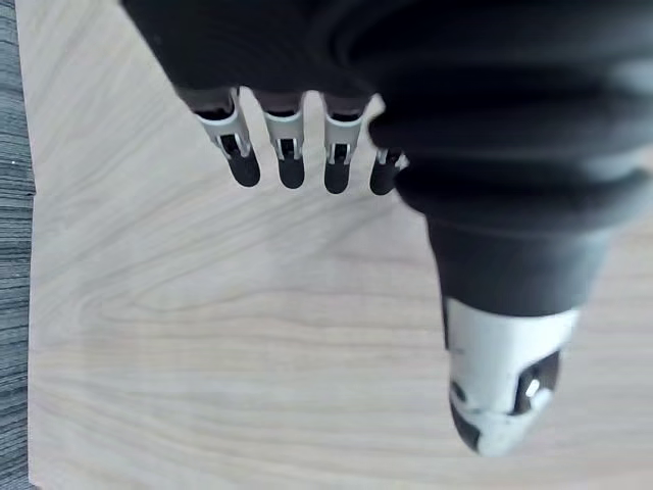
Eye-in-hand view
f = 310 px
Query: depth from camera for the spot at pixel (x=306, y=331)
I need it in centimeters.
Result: About 25.2 cm from the camera.
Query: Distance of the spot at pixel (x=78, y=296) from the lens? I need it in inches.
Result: The camera is 16.9 in from the spot at pixel (x=78, y=296).
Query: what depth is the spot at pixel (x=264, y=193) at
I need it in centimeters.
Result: Somewhere near 27.0 cm.
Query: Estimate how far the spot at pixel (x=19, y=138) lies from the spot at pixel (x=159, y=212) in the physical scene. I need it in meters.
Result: They're about 0.435 m apart.
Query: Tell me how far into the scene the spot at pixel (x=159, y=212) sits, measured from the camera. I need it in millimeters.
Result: Approximately 341 mm.
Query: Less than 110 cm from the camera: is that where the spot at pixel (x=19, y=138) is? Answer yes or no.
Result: Yes.
